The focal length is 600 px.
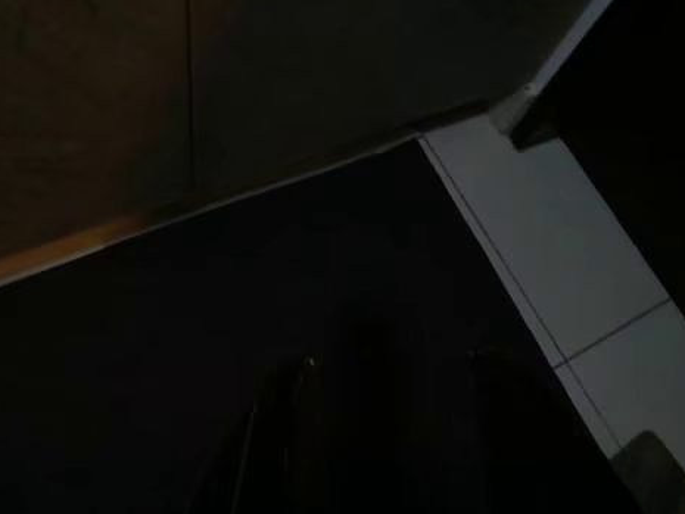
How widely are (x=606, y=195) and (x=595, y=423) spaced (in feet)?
1.191

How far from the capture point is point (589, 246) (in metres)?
0.929

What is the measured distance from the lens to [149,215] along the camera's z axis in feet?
2.401

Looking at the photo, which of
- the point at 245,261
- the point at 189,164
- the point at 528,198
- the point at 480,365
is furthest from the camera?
the point at 528,198

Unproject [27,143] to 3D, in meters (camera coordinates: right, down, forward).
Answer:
(-0.263, -0.094, 0.506)

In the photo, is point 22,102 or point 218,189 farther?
point 218,189

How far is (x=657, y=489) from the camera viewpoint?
2.562ft

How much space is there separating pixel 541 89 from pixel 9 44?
73.0cm

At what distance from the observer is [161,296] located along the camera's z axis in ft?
2.417

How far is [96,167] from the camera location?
581mm

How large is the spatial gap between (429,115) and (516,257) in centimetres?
24.7

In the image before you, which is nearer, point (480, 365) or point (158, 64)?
point (480, 365)

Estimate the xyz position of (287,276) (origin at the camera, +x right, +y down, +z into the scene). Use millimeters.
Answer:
(-72, 26, 791)

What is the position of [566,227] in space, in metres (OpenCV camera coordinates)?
(0.351, -0.045, 0.934)

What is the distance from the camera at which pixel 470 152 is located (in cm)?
95.4

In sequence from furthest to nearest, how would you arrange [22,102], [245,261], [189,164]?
1. [245,261]
2. [189,164]
3. [22,102]

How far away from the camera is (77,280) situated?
719mm

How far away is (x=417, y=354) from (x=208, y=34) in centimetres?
46.9

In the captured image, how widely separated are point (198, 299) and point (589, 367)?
0.553 metres

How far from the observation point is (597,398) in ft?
2.707

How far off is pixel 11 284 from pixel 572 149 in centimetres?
83.4

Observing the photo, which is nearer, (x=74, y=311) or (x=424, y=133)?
(x=74, y=311)

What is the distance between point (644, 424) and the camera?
824 millimetres
